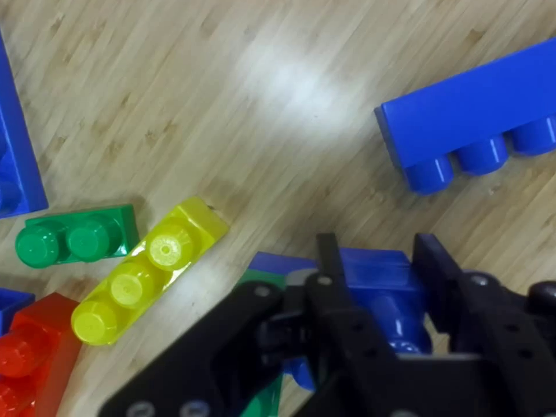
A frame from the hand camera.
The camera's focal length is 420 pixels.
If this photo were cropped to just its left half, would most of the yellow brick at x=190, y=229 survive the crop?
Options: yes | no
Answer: yes
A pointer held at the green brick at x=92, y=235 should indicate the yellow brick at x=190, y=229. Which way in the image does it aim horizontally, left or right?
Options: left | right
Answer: right
